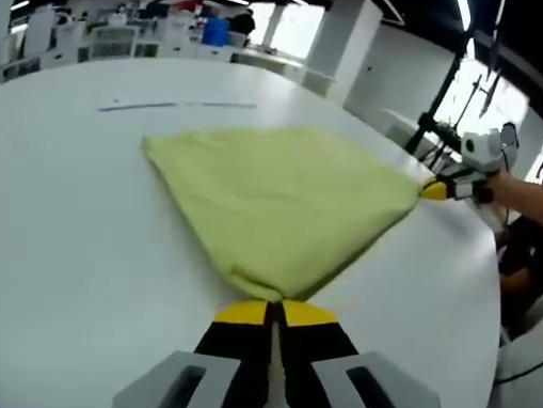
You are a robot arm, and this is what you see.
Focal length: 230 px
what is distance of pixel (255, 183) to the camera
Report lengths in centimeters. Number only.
20.4

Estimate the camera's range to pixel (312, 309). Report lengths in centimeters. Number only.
9.7

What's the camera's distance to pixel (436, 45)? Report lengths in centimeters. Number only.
257.4

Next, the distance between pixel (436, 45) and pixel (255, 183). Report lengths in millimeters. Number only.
4912

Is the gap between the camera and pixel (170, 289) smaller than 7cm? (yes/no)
No.

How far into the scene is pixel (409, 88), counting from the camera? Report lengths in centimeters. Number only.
333.3

